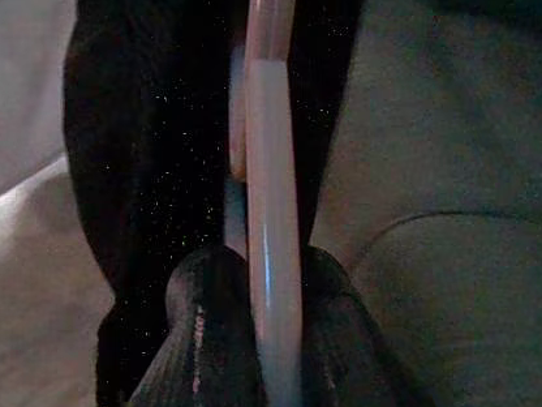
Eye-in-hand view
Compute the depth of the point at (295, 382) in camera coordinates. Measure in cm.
6.6 centimetres.
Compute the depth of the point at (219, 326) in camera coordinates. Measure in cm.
6.6 centimetres.
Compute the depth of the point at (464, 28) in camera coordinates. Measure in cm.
90.5 centimetres.
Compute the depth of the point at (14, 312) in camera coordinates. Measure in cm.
82.1 centimetres.
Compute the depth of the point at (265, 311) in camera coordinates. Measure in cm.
7.0 centimetres.
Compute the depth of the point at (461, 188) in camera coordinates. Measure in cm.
57.4 centimetres.
